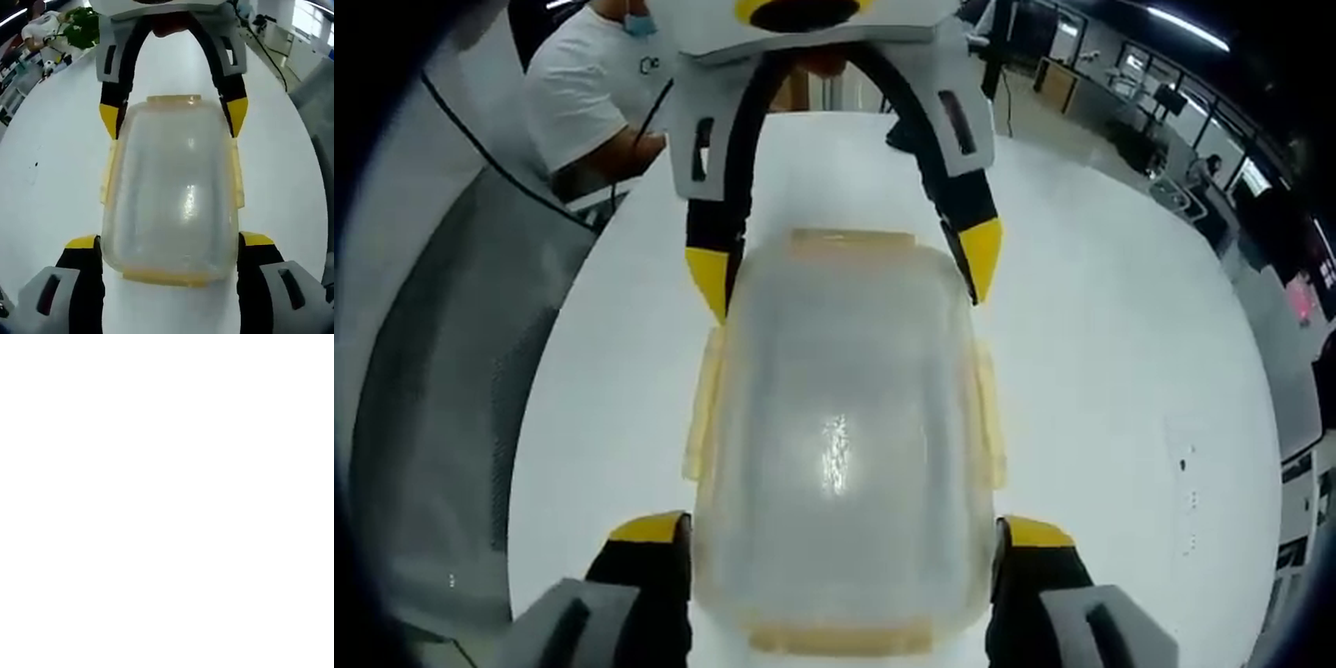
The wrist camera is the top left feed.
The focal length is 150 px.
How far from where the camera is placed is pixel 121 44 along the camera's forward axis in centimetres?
8.7

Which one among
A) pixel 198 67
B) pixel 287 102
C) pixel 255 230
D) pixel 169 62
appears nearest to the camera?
pixel 255 230

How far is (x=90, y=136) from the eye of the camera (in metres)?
0.246

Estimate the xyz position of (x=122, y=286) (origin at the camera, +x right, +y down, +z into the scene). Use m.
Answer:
(-0.060, 0.158, 0.141)

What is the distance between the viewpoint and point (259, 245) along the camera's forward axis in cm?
7.4

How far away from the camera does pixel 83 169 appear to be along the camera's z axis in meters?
0.219

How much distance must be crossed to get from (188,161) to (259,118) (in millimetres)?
170

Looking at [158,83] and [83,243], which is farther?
[158,83]

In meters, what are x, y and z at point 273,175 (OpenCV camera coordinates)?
(0.155, 0.012, 0.175)

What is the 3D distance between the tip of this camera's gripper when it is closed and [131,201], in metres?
0.056

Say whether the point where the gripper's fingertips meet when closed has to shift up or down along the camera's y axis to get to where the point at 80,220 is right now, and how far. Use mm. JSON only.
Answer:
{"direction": "down", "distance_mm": 30}

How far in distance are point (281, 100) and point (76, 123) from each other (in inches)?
18.15

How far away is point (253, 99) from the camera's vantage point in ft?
0.782

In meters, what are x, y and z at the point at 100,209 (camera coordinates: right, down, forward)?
(-0.094, 0.059, 0.188)

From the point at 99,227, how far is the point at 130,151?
0.113m

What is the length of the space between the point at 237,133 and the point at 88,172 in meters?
0.218

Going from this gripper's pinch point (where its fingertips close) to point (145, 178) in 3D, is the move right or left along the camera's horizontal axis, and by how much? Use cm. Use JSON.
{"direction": "left", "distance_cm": 2.4}

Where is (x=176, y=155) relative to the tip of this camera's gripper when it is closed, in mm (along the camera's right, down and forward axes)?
(13, -65, 55)

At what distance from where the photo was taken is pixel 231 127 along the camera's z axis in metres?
0.136

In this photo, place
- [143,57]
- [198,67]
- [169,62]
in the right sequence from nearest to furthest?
[198,67] → [169,62] → [143,57]

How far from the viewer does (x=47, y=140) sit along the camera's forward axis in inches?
10.64

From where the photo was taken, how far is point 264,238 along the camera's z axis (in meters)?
0.080

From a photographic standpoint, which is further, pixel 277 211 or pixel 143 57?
pixel 143 57

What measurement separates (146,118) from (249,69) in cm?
33.0

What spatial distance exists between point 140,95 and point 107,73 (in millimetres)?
178

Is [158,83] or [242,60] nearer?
[242,60]

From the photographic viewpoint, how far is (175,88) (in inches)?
10.58
